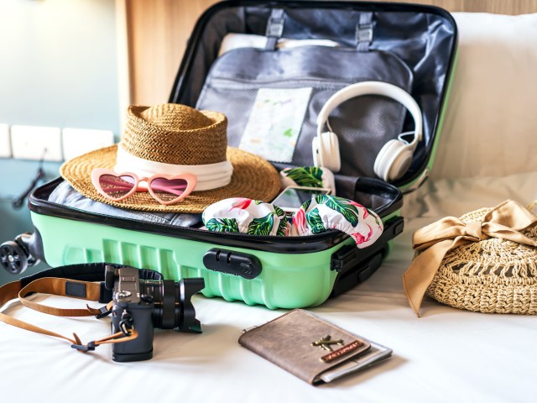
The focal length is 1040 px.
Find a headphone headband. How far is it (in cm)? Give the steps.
Location: (373, 91)
Edges: (328, 99), (419, 107)
Size in pixels = √((419 − 328)² + (107 − 99)²) = 91 px
Physical size ≈ 14.4 cm
Distance = focal length × physical size / size in pixels = 1040 × 14.4 / 91 = 164.6 cm
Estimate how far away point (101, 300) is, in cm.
137.0
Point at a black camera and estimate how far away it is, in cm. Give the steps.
Location: (148, 310)
Edges: (112, 323), (204, 285)
Size in pixels = √((204 − 112)² + (323 − 285)²) = 100 px
Physical size ≈ 12.2 cm
Distance = focal length × physical size / size in pixels = 1040 × 12.2 / 100 = 126.9 cm
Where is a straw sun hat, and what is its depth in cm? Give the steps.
Location: (174, 150)
Edges: (65, 162), (276, 170)
Size in pixels = √((276 − 65)² + (170 − 162)²) = 211 px
Physical size ≈ 30.3 cm
Distance = focal length × physical size / size in pixels = 1040 × 30.3 / 211 = 149.3 cm
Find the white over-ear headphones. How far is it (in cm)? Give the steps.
Location: (390, 150)
Edges: (317, 131), (422, 132)
Size in pixels = √((422 − 317)² + (132 − 131)²) = 105 px
Physical size ≈ 16.2 cm
Distance = focal length × physical size / size in pixels = 1040 × 16.2 / 105 = 160.5 cm
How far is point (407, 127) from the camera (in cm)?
169.9
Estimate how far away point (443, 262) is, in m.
1.377
